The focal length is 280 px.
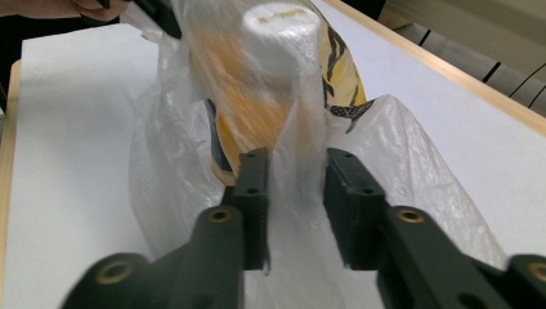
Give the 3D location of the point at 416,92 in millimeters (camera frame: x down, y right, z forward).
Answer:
(-78, 182, 353)

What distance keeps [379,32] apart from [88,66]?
1.491 feet

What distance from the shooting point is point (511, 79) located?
160.7 centimetres

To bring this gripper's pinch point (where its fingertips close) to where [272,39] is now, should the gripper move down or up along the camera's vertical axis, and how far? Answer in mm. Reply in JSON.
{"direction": "up", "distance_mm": 44}

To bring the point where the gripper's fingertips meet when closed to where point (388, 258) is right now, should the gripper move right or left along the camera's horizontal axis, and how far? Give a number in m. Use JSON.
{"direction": "right", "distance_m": 0.020}

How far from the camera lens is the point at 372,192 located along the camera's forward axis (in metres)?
0.075

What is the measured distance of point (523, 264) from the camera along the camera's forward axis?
0.057m

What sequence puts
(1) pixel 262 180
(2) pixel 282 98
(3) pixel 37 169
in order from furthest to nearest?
(3) pixel 37 169 → (2) pixel 282 98 → (1) pixel 262 180

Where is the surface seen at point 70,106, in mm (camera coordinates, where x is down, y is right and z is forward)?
(-55, -234, 322)

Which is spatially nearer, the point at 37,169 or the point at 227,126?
the point at 227,126

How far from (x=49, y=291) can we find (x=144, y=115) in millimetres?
179

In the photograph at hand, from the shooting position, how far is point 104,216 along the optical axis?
0.230 meters

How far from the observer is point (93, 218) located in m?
0.229

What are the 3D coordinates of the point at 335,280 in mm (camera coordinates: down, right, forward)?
(89, 44, 196)

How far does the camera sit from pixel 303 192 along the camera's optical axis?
9.9 centimetres

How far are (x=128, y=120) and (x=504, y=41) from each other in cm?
155.2

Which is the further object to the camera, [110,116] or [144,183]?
[110,116]

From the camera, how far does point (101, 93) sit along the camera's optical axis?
13.28 inches

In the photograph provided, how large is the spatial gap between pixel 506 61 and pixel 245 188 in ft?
5.322

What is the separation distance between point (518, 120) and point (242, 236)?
1.298ft

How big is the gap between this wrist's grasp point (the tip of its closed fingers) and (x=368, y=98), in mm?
264

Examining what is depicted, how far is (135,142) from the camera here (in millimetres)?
281

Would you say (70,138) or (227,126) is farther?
(70,138)

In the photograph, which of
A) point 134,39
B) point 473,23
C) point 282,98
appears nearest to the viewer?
point 282,98

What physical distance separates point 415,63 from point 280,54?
14.86 inches

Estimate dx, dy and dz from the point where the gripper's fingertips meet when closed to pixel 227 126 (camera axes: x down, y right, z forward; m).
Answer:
(-0.019, -0.029, 0.012)

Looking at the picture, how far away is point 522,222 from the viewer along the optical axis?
234 mm
